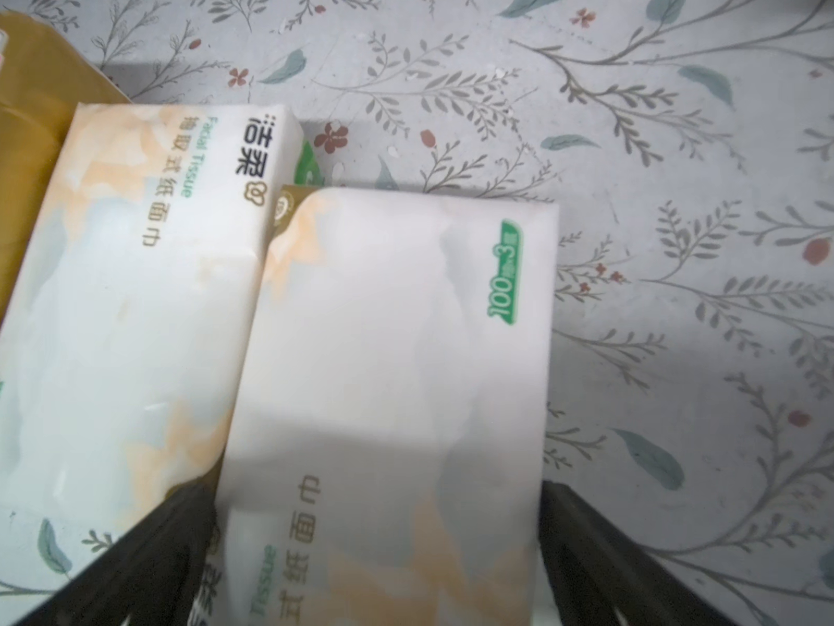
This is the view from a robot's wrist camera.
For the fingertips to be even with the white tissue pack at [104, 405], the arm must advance 17mm.
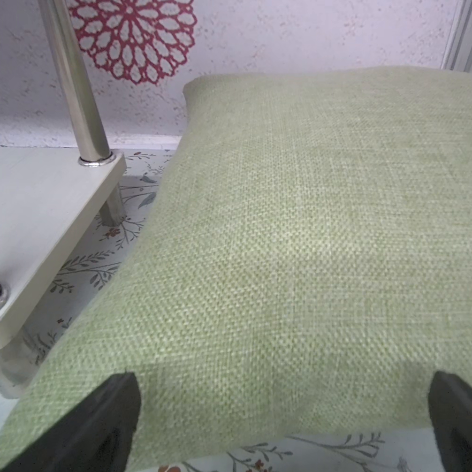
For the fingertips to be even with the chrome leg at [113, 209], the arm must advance 222mm.
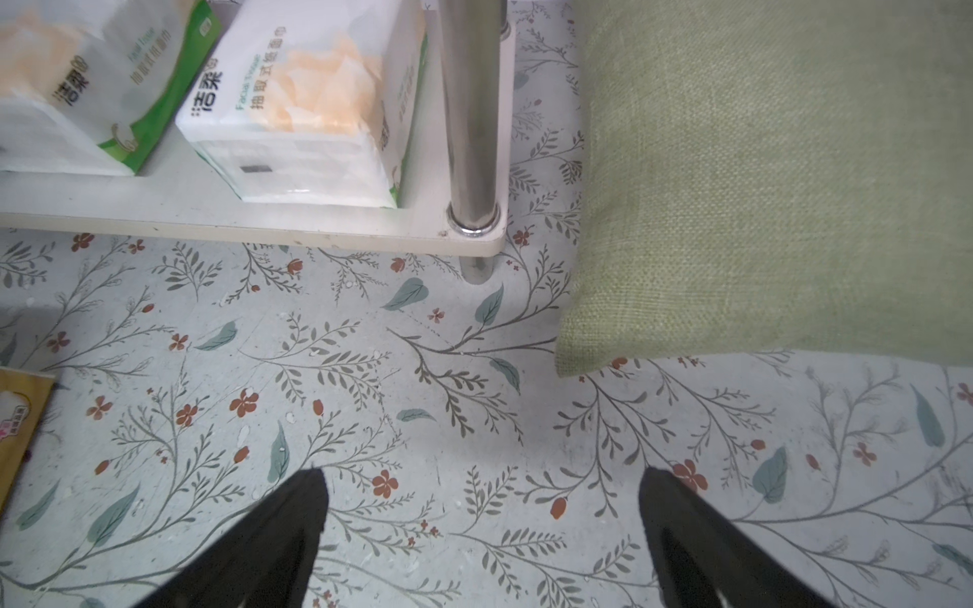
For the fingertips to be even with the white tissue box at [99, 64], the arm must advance 150mm.
